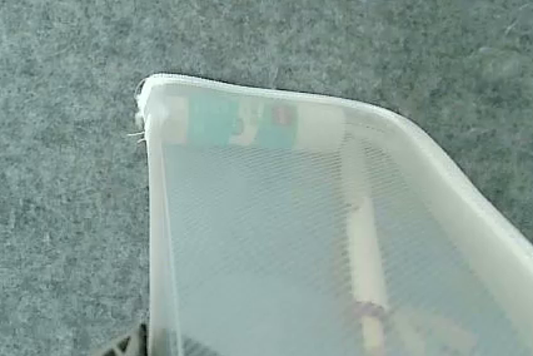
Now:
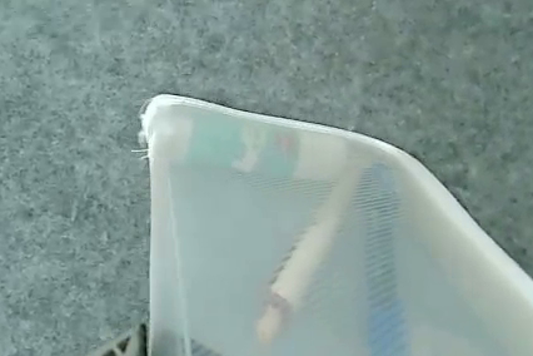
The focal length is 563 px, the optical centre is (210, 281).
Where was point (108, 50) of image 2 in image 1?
[19, 53]
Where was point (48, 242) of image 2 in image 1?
out of view
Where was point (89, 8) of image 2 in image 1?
out of view
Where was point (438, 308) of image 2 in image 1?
[378, 257]
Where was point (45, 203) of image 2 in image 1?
out of view
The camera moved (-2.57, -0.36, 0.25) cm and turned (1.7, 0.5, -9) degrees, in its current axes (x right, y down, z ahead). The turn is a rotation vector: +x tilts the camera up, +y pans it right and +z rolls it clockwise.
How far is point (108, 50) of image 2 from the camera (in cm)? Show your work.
Same point in image 1: (19, 53)
Lens distortion: small
Corrected for the turn = (19, 53) rotated by (-1.7, -0.5, 9) degrees = (52, 45)
Parallax in x = 52 - 108 = -56 px
Pixels from centre = 52 - 210 = -158 px
Depth = (focal length * move right - pixels from centre * move ahead) / parallax = (563 * (-2.57) - (-158) * 0.25) / (-56) = (-1446.91 - (-39.5)) / (-56) = -1407.41 / (-56) = 25.1 cm
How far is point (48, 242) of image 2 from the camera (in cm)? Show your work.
Same point in image 1: out of view, so can't triangulate
Depth by eye ~ 25.7 cm
